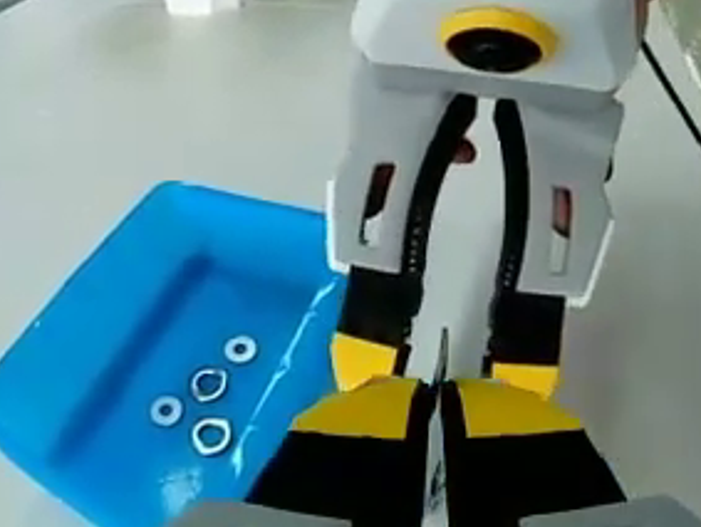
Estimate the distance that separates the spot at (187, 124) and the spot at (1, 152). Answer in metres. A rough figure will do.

Close to 0.20m.

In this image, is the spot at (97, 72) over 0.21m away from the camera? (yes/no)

Yes.

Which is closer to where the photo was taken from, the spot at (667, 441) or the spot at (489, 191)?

The spot at (667, 441) is closer.

